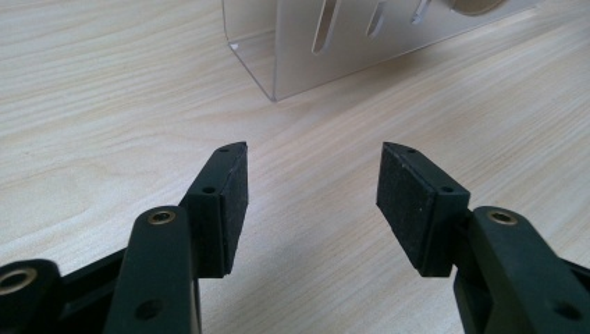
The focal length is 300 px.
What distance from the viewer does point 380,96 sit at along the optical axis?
19.8 centimetres

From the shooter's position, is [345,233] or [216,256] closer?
[216,256]

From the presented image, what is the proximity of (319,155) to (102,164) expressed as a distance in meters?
0.111

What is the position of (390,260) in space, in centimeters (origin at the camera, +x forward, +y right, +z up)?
(13.8, 4.4, -4.3)

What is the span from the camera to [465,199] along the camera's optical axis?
0.076 meters

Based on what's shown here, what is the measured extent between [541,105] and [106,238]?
27.9 centimetres

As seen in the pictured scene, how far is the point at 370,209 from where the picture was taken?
15.2 cm

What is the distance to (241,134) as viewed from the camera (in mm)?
170

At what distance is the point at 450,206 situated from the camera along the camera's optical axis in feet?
0.250

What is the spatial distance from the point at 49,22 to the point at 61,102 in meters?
0.079

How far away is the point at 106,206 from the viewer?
139 mm

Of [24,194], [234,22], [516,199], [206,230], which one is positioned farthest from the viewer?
[234,22]

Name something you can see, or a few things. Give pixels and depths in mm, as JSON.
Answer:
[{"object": "rack", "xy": [299, 48], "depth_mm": 159}]

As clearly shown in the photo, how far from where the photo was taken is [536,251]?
6.0cm

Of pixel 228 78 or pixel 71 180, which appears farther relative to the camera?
pixel 228 78

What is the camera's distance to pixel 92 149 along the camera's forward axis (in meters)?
0.154

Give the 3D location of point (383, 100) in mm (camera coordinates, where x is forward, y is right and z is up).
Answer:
(196, 57, 43)

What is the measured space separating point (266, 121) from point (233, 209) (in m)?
0.098
